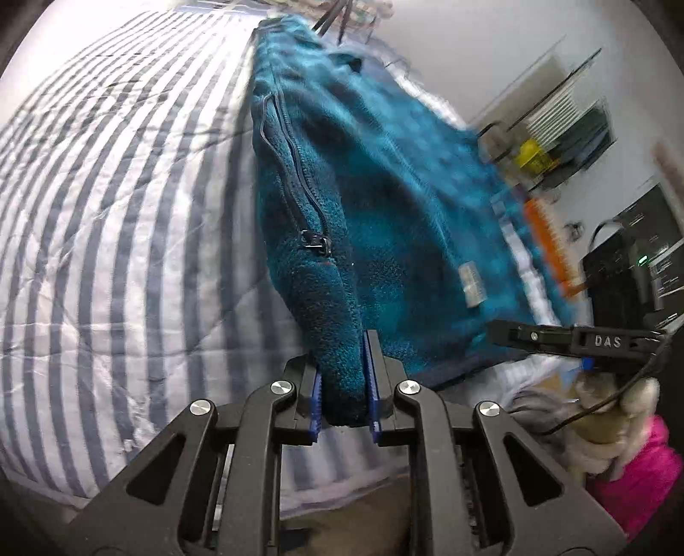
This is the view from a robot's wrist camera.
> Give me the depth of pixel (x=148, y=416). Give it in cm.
7.8 cm
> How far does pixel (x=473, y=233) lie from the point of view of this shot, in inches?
10.8 in
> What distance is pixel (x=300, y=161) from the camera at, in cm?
12.7 cm
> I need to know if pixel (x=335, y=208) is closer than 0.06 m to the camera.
no
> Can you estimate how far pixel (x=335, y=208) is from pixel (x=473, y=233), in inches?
8.3 in
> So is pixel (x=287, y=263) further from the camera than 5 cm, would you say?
yes
